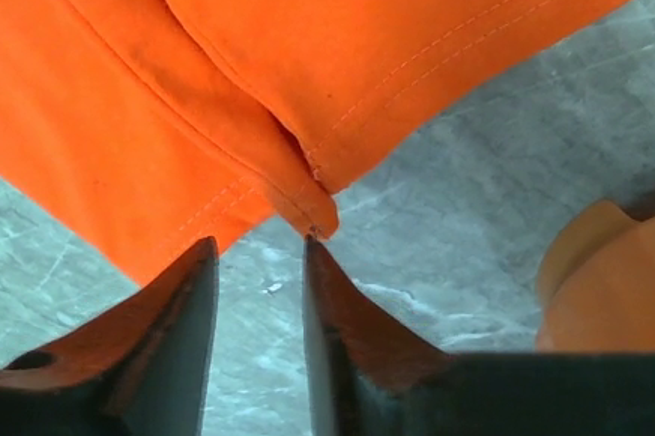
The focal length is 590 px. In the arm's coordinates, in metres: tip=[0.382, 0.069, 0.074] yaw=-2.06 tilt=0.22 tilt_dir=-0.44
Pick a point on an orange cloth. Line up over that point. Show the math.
Orange cloth: pixel (182, 27)
Spot straight below the gripper: (263, 180)
Gap right in the image ≈ -0.022 m
Gap up in the image ≈ 0.038 m
Image right, in the arm's axes = (cos(yaw), sin(yaw)) = (cos(-2.06), sin(-2.06)) = (-0.470, -0.883)
Image up, in the arm's axes = (-sin(yaw), cos(yaw)) = (0.883, -0.470)
Move = gap right * image right + gap up * image up = -0.022 * (-0.470, -0.883) + 0.038 * (0.883, -0.470) = (0.044, 0.002) m
New position = tip + move = (0.382, 0.069) + (0.044, 0.002) = (0.426, 0.071) m
Distance to move = sqrt(0.044^2 + 0.002^2) = 0.044 m
Lined up already (within 0.02 m)? 0.044 >= 0.02, so no
